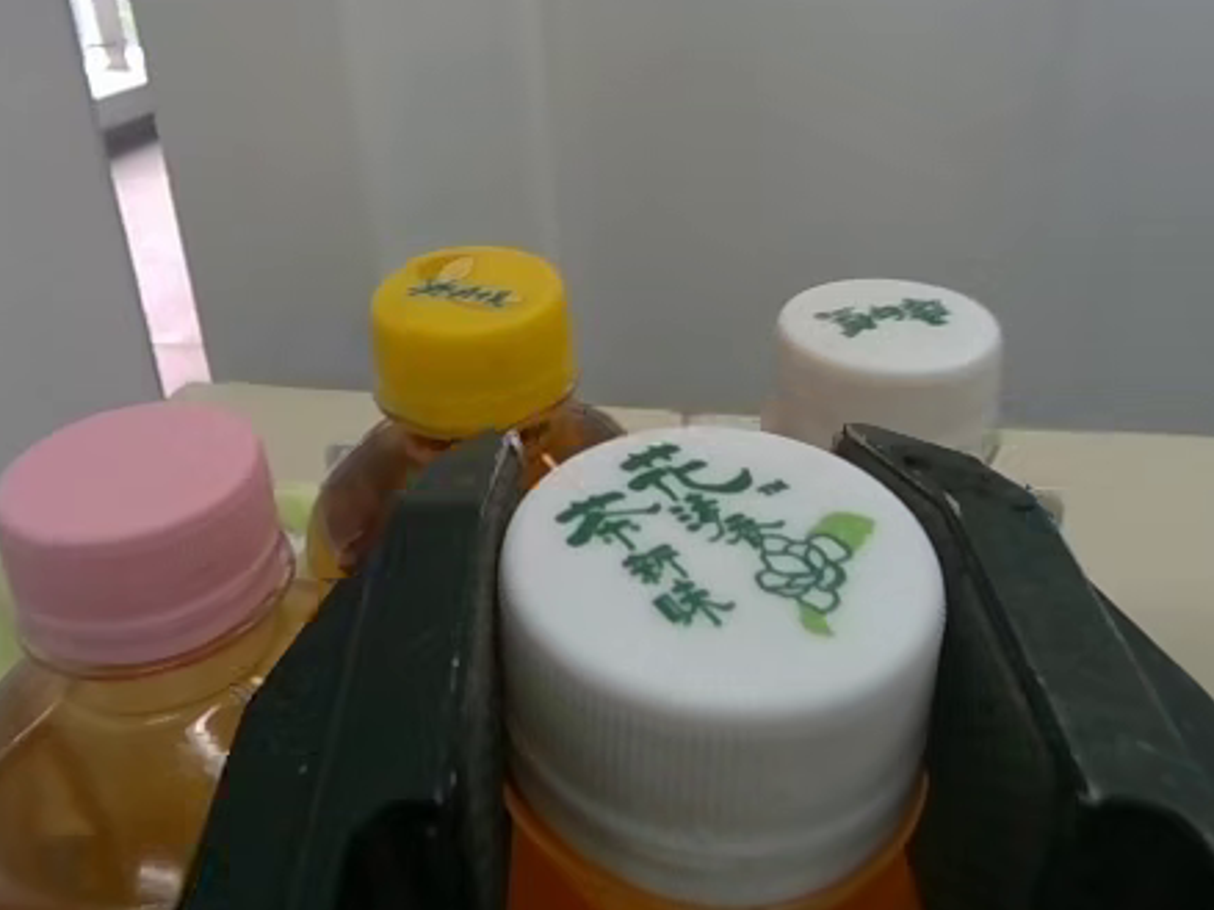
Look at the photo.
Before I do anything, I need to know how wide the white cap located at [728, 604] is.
2.7 centimeters

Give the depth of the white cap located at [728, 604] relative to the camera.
7.0 centimeters

